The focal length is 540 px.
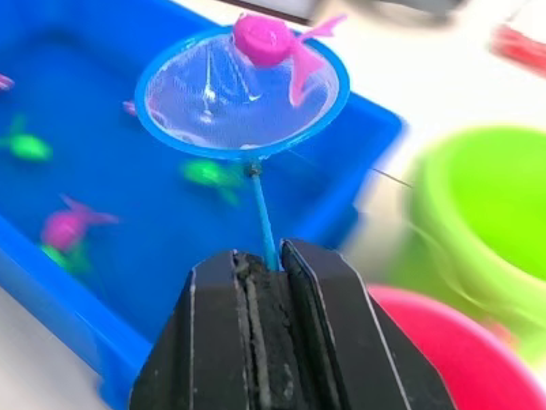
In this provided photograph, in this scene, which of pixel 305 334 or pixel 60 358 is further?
pixel 60 358

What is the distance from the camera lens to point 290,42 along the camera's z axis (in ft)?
0.663

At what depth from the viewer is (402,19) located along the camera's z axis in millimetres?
510

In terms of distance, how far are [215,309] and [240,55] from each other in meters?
0.143

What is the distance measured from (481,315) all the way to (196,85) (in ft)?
0.483

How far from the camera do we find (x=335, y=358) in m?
0.062

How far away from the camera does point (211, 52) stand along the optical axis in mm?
196

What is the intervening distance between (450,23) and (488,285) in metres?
0.374

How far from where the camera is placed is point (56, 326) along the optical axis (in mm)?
242

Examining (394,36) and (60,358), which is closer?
(60,358)

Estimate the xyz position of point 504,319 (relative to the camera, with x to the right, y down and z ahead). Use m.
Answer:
(0.093, 0.046, 0.220)

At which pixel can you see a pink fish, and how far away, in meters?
(271, 45), 0.199 meters

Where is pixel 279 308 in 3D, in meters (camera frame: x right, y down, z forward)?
(0.001, 0.014, 0.074)

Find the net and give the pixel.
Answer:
(241, 91)

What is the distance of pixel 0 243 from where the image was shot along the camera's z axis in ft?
0.694

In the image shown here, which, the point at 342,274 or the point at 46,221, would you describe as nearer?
the point at 342,274

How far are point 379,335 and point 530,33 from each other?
0.524 m

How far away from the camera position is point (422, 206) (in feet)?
0.769

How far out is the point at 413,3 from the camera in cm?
48.9
